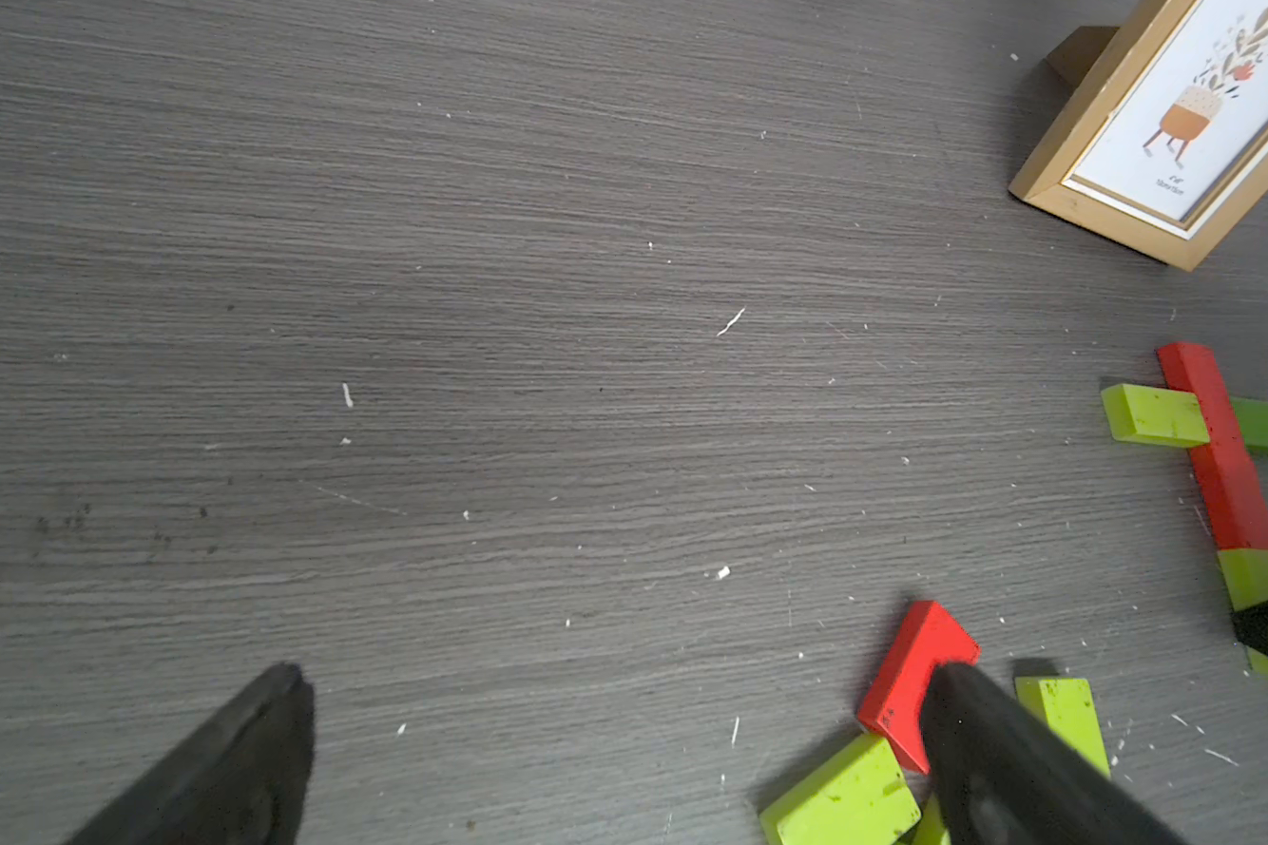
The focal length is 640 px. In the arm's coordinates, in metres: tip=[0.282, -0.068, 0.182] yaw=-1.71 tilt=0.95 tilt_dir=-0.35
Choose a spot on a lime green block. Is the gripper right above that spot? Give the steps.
Lime green block: at (834, 823)
Where the gripper would land: (482, 682)
Error right in the picture: about 0.136 m
Error up in the picture: about -0.046 m
Picture right, in the arm's axes = (cos(yaw), sin(yaw)) = (cos(-1.71), sin(-1.71)) = (-0.139, -0.990)
Picture up, in the arm's axes = (-sin(yaw), cos(yaw)) = (0.990, -0.139)
Move = error right * picture right + error up * picture up = 0.136 * (-0.139, -0.990) + (-0.046) * (0.990, -0.139) = (-0.064, -0.128) m
New position = tip + move = (0.282, -0.068) + (-0.064, -0.128) = (0.218, -0.196) m
Length of the move = sqrt((-0.064)^2 + (-0.128)^2) = 0.143 m
Lined up (within 0.02 m)? 0.143 >= 0.02, so no
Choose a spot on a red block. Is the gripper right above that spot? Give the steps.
Red block: at (929, 641)
Where the gripper would land: (482, 682)
Error right in the picture: about 0.193 m
Error up in the picture: about 0.015 m
Picture right, in the arm's axes = (cos(yaw), sin(yaw)) = (cos(-1.71), sin(-1.71)) = (-0.139, -0.990)
Picture up, in the arm's axes = (-sin(yaw), cos(yaw)) = (0.990, -0.139)
Move = error right * picture right + error up * picture up = 0.193 * (-0.139, -0.990) + 0.015 * (0.990, -0.139) = (-0.012, -0.193) m
New position = tip + move = (0.282, -0.068) + (-0.012, -0.193) = (0.270, -0.261) m
Length of the move = sqrt((-0.012)^2 + (-0.193)^2) = 0.193 m
Lined up (within 0.02 m)? 0.193 >= 0.02, so no
